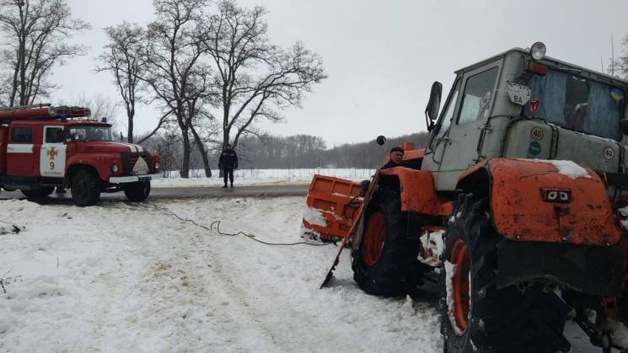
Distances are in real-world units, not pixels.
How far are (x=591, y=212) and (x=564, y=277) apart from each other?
425 mm

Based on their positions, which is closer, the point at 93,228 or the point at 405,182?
the point at 405,182

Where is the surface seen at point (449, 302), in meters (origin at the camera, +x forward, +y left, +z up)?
(3.45, -1.06, -0.99)

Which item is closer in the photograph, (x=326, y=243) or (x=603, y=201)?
(x=603, y=201)

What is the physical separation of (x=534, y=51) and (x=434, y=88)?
4.00ft

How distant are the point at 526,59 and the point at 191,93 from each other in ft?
80.7

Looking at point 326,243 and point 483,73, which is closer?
point 483,73

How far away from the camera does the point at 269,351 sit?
3719 millimetres

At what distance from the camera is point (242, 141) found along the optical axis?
32906 millimetres

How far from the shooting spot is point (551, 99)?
3.93 m

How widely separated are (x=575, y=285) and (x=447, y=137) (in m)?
2.51

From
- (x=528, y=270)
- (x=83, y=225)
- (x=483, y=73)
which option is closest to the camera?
(x=528, y=270)

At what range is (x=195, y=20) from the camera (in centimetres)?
2691

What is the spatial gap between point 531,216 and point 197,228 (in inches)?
297

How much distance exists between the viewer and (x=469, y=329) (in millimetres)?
2832

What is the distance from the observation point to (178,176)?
106 ft

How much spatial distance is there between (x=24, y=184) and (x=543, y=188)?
13.5 meters

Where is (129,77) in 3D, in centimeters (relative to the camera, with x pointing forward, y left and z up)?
(2830, 1185, 639)

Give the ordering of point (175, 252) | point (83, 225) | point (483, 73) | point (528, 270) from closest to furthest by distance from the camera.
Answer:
1. point (528, 270)
2. point (483, 73)
3. point (175, 252)
4. point (83, 225)

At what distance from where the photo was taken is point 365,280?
17.5 feet

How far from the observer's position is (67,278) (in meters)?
5.07

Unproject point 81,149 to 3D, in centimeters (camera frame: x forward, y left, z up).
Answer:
(1168, 617, 71)

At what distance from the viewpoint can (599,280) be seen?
98.7 inches
